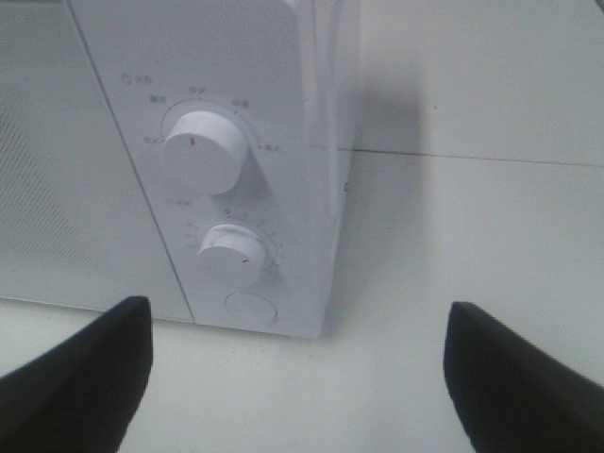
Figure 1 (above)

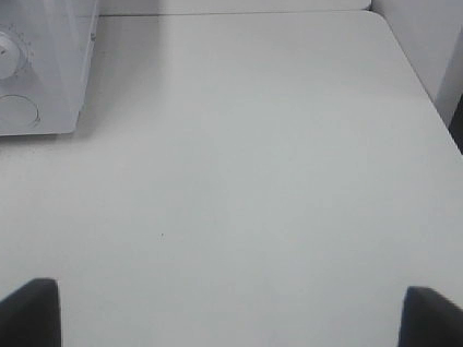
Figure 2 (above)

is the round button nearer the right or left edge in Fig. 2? left
